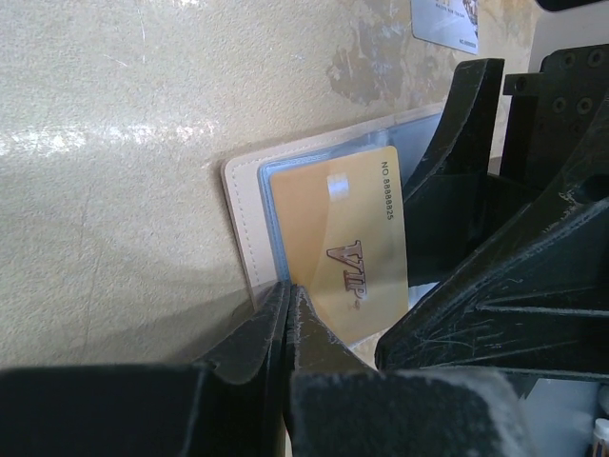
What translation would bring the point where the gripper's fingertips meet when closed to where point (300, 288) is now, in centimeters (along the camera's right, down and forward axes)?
(0.4, -0.3, -1.0)

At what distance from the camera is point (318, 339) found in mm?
89

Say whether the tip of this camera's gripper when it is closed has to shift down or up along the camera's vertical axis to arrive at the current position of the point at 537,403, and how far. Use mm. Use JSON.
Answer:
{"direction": "down", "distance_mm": 165}

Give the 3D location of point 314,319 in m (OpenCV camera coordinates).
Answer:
(0.001, 0.025, 0.104)

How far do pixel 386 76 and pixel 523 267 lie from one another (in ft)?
0.417

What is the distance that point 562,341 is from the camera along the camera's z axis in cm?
12.2

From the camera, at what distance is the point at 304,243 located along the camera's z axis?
147 mm

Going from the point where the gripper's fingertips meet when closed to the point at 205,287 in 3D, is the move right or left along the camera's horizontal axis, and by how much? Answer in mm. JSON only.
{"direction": "left", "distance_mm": 29}

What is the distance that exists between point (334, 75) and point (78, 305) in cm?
13.5

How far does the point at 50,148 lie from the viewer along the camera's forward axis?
0.097m

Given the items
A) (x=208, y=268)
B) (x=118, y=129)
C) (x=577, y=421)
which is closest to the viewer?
(x=118, y=129)

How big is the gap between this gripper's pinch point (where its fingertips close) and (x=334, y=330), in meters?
0.030

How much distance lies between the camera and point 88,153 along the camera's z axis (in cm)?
10.3

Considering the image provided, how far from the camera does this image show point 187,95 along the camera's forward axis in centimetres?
12.2

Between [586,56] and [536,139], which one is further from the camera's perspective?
[536,139]

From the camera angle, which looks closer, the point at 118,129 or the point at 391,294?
the point at 118,129

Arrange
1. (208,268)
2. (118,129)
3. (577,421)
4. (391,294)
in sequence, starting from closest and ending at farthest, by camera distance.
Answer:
1. (118,129)
2. (208,268)
3. (391,294)
4. (577,421)

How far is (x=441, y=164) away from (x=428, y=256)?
0.139 ft

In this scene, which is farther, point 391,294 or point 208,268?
point 391,294

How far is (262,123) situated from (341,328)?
0.092 m

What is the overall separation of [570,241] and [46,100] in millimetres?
151

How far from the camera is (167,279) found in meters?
0.122

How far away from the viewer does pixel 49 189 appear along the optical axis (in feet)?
0.321

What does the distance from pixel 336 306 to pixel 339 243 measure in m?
0.028

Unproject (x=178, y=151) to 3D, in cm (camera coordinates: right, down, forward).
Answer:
(-4.3, -2.6, 12.1)

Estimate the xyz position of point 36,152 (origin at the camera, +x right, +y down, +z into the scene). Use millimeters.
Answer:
(-71, -21, 95)

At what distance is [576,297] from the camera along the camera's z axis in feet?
0.377
